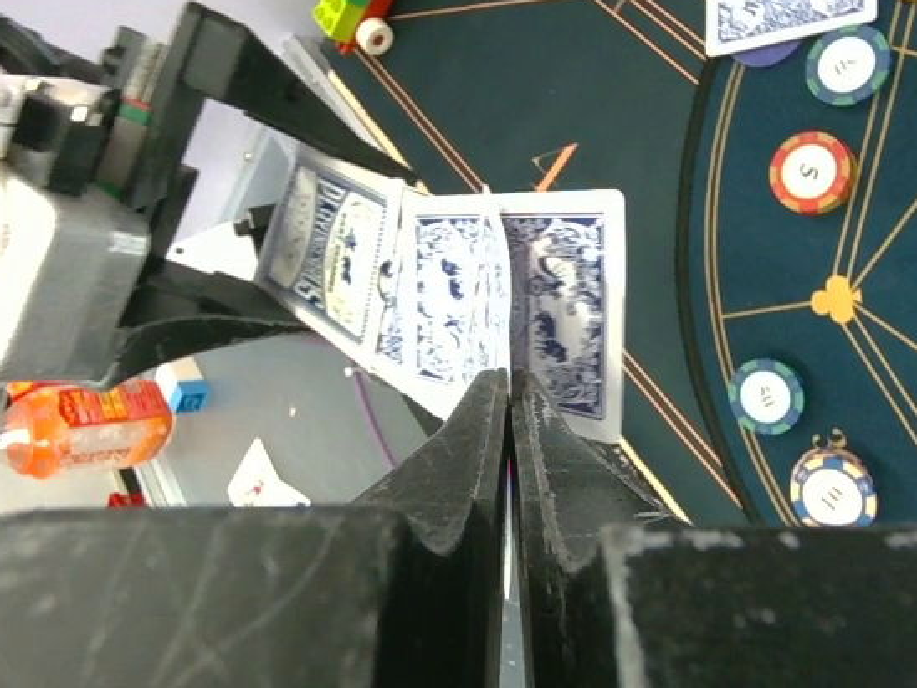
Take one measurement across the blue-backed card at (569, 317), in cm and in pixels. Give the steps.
True span ≈ 2.7 cm
Endpoints: (513, 320), (623, 315)
Span in the image = sqrt((623 - 513)^2 + (320 - 315)^2) = 110 px
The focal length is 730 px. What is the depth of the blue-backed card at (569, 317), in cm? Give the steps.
Depth = focal length * true span / span in the image = 730 * 2.7 / 110 = 17.9 cm
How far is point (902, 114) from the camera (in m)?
0.351
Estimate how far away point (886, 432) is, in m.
0.357
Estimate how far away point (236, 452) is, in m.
0.762
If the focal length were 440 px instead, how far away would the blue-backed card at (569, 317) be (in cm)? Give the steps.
Depth = focal length * true span / span in the image = 440 * 2.7 / 110 = 10.8 cm
